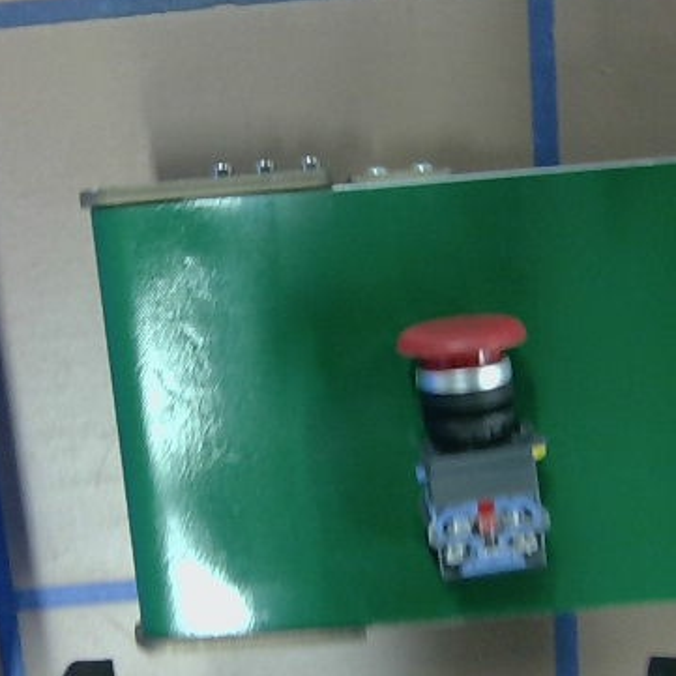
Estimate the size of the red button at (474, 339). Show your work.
Real size ≈ 4.0 cm
Endpoints: (397, 346), (524, 336)
Apparent size = √((524 - 397)² + (346 - 336)²) = 127 px
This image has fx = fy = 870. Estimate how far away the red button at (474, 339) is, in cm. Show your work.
Depth = focal length × real size / apparent size = 870 × 4.0 / 127 = 27.4 cm
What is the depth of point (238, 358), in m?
0.285
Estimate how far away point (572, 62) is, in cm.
33.3
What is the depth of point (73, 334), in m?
0.354
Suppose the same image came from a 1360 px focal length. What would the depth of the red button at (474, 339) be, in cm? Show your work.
Depth = focal length × real size / apparent size = 1360 × 4.0 / 127 = 42.8 cm
